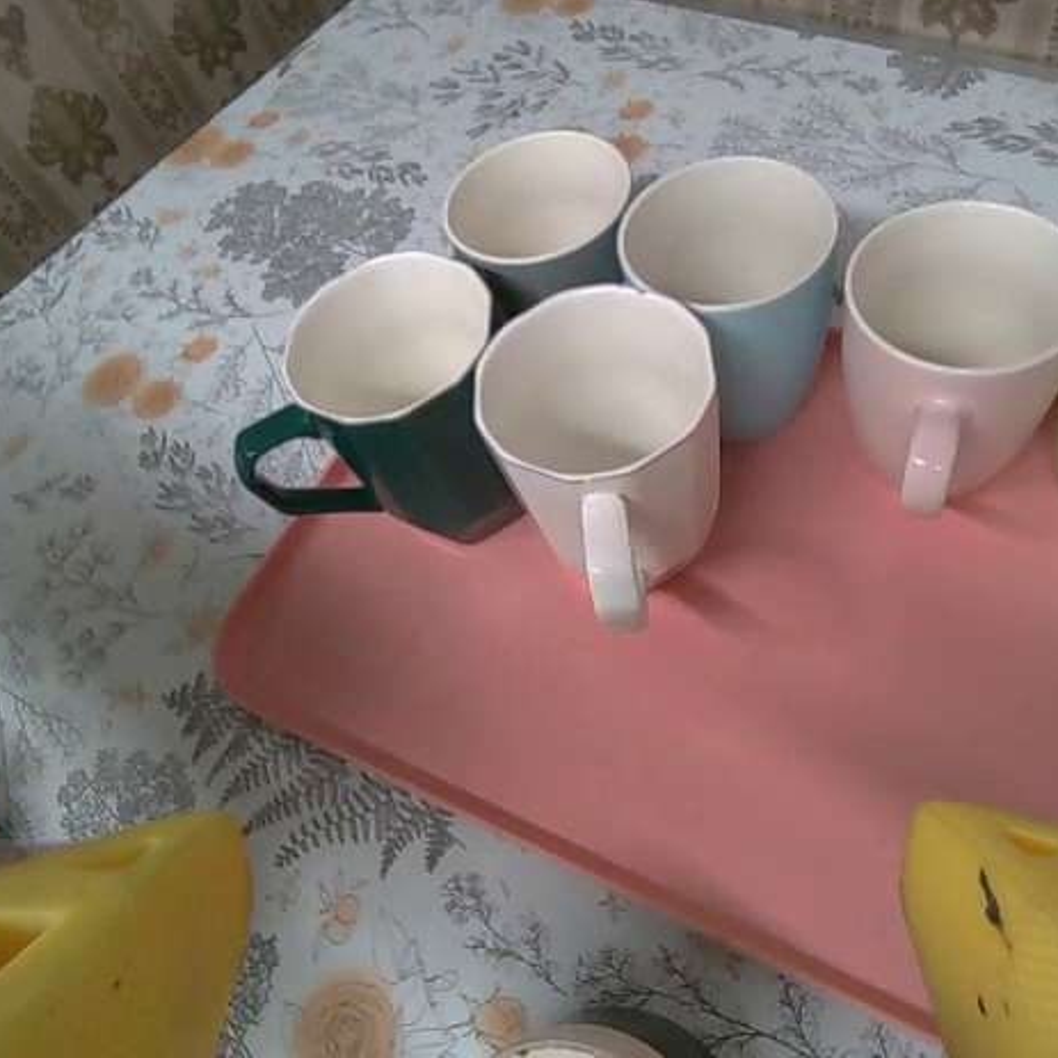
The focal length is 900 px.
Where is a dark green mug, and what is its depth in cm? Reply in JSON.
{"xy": [387, 343], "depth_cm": 36.8}
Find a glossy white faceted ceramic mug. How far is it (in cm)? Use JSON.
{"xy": [595, 385], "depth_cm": 34.2}
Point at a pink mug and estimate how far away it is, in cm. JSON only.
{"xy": [965, 293], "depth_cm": 33.7}
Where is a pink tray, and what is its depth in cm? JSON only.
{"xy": [855, 659], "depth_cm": 34.6}
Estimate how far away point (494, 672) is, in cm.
37.4
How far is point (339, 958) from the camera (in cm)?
33.0
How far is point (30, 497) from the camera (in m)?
0.488
